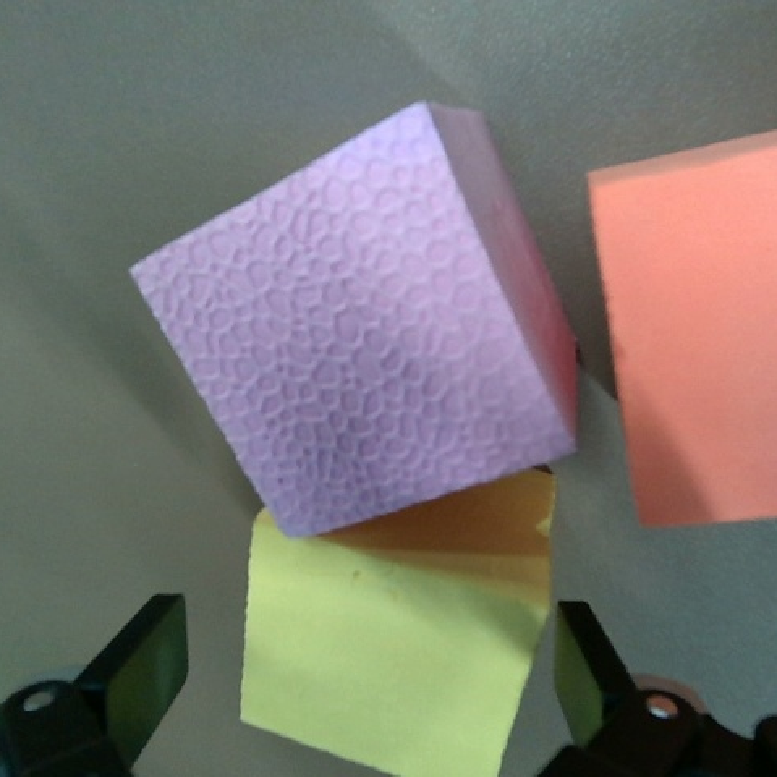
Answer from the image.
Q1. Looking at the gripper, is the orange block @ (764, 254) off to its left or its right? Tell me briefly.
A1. The orange block @ (764, 254) is positioned to the gripper's right.

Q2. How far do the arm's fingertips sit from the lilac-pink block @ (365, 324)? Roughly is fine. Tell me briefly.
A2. The straight-line distance between the gripper tips and the lilac-pink block @ (365, 324) is 10 cm.

